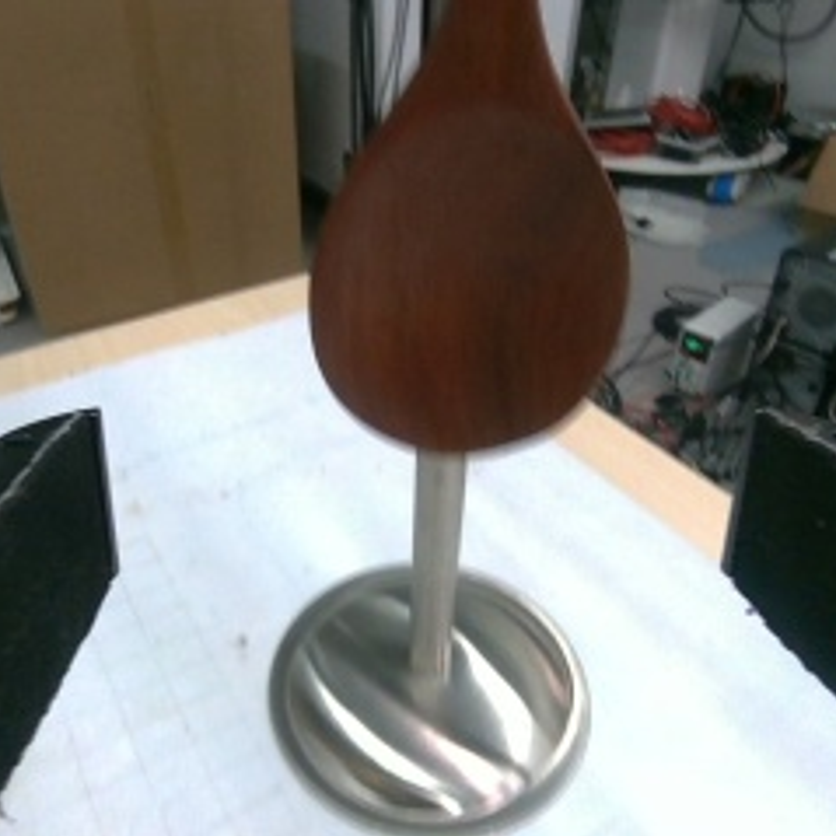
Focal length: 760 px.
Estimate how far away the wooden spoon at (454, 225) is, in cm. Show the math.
Actual size ≈ 6.2 cm
Opposite edges: (327, 225), (620, 225)
Size in pixels = 620 − 327 = 293 px
Distance = focal length × actual size / size in pixels = 760 × 6.2 / 293 = 16.1 cm
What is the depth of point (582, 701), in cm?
34.5
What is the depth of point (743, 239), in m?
2.39
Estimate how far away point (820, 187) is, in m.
2.30
